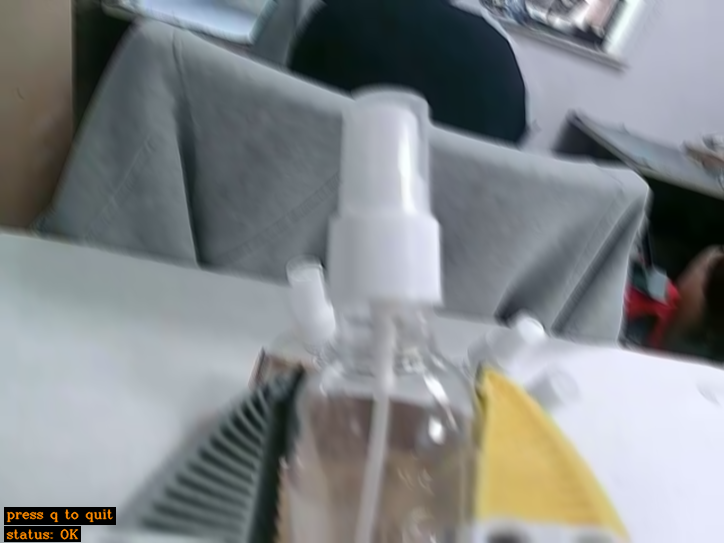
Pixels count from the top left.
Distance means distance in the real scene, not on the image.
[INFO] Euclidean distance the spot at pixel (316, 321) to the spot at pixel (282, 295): 24 cm
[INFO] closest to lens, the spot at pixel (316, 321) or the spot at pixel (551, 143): the spot at pixel (316, 321)
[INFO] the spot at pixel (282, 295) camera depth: 49 cm
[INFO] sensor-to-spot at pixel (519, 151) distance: 42 cm
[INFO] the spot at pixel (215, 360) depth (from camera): 39 cm
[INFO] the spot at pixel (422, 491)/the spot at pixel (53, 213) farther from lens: the spot at pixel (53, 213)
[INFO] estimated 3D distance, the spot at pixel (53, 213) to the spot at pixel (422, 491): 43 cm
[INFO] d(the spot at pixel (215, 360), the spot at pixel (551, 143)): 206 cm
